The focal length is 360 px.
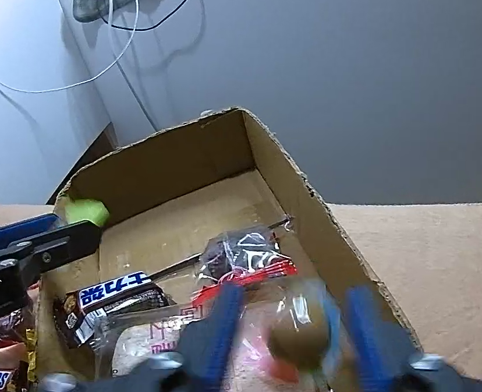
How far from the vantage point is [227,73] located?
646 millimetres

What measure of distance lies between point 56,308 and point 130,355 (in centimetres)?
6.7

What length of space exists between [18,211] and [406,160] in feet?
2.199

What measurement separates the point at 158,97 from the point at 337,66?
0.372 m

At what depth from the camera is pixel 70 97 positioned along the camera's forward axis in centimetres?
68.6

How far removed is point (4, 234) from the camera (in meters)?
0.183

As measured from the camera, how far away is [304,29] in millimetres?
544

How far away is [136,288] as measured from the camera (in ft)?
0.669

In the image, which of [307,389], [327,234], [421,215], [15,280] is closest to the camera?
[15,280]

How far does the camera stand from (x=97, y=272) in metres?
0.267

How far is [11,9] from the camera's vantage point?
50.2 cm

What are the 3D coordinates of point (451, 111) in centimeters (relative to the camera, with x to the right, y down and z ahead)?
(37.5, -15.5, 55.5)

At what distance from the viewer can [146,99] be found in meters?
0.742

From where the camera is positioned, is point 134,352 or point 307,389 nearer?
point 307,389

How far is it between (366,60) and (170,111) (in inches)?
16.28

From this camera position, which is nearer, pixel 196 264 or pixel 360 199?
pixel 196 264

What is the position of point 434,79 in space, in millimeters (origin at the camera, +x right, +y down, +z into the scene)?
(324, -203, 527)

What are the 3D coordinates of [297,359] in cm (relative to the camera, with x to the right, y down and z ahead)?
(1.7, 5.4, 10.9)

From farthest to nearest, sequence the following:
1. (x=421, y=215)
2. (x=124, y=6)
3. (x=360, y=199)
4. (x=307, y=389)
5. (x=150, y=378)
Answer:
(x=360, y=199) → (x=124, y=6) → (x=421, y=215) → (x=307, y=389) → (x=150, y=378)

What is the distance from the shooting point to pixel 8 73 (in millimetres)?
527

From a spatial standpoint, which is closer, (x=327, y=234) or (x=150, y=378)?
(x=150, y=378)

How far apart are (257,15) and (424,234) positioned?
476 mm

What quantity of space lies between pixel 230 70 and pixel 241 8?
12.3 cm
